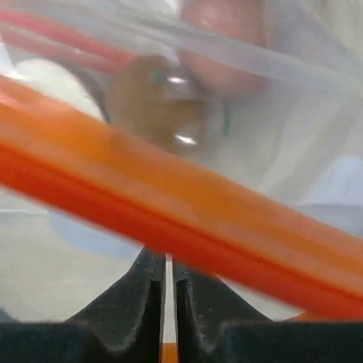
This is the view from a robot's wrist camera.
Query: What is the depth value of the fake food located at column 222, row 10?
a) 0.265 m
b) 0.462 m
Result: a)
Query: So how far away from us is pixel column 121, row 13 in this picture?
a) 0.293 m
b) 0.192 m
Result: a)
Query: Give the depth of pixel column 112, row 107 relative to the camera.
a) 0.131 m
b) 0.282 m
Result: b)
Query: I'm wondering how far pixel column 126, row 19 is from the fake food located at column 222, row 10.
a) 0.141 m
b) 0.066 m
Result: b)
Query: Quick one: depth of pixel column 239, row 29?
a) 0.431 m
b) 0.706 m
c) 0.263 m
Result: c)
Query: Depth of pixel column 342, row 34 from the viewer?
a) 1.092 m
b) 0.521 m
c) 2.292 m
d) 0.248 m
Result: d)
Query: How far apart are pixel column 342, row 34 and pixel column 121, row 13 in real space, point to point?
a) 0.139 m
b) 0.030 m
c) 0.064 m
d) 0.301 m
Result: a)
